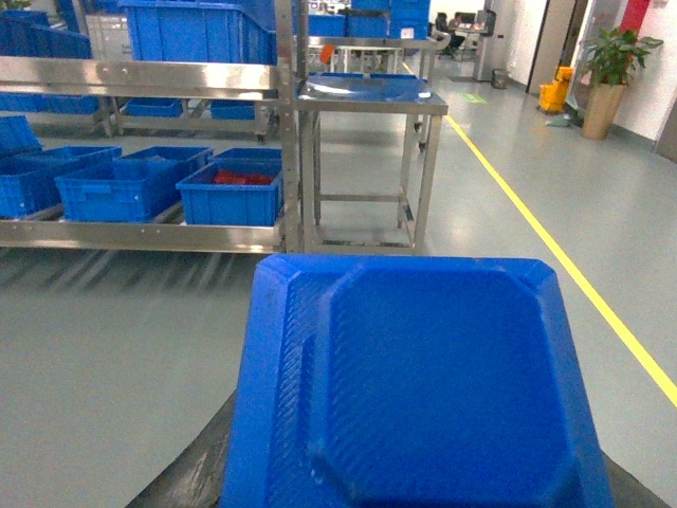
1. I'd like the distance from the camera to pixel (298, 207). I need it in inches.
Approximately 68.4in.
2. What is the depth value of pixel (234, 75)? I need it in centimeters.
Approximately 128.6cm.
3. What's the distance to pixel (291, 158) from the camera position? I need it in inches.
Approximately 61.1in.
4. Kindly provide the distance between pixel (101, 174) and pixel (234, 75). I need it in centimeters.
Approximately 91.7cm.
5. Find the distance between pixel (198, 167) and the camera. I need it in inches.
Approximately 83.8in.
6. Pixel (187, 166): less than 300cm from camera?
Yes.
